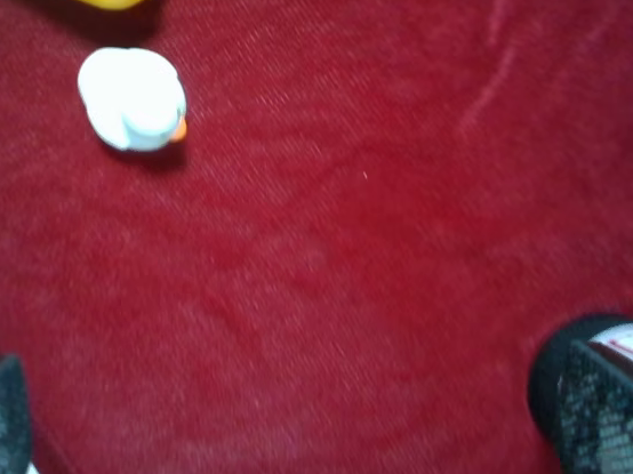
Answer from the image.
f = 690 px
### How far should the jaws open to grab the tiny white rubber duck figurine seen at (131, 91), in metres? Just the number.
0.047

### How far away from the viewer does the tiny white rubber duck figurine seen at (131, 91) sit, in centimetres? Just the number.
30.2

